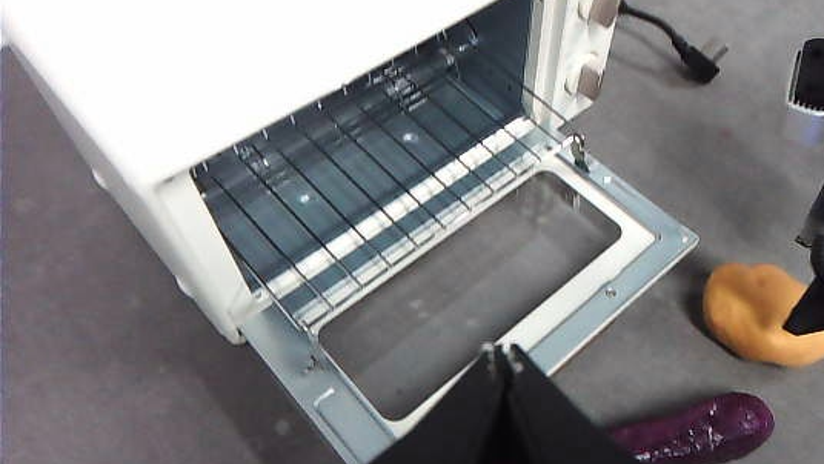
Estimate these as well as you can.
Q: Suppose the robot spins its wrist half a turn around the camera's viewing axis. Would the potato @ (766, 315) then appear left or right of the oven @ (309, 57)?
A: Left.
Q: To drag the potato @ (766, 315) away from the oven @ (309, 57), should I pull it rightward in the picture?
A: Yes.
Q: If y counts upward from the bottom of the image, does min(y of the potato @ (766, 315), y of the oven @ (309, 57)) equal the y of the potato @ (766, 315)?
A: Yes.
Q: If y coordinates were measured upward from the bottom edge of the photo, which of the oven @ (309, 57) or the potato @ (766, 315) would have the larger y?
A: The oven.
